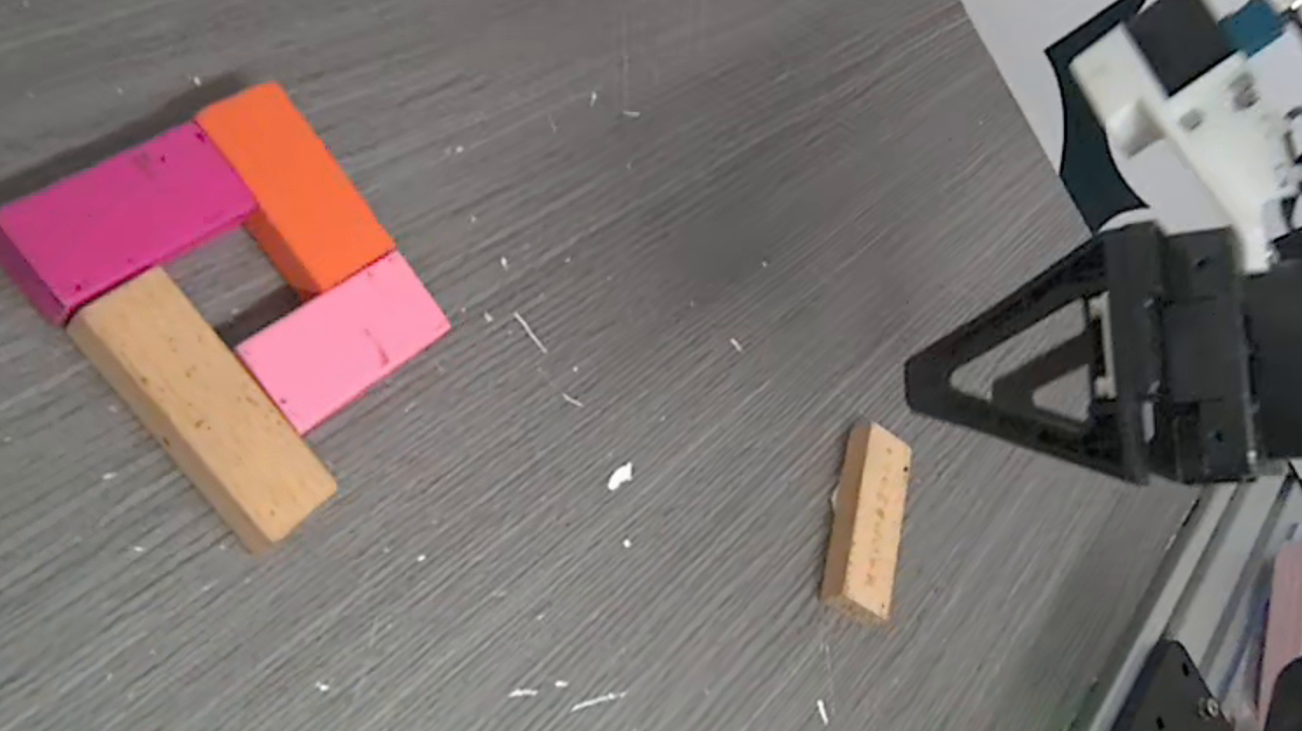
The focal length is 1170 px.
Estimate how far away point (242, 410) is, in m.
0.322
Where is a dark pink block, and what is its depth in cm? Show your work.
Location: (146, 207)
Endpoints: (12, 276), (225, 159)
Size in the image = √((225 - 12)² + (276 - 159)²) = 243 px
True size ≈ 6.3 cm
Distance from the camera = focal length · true size / size in the image = 1170 · 6.3 / 243 = 30.3 cm
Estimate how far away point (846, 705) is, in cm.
45.2
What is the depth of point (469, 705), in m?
0.353
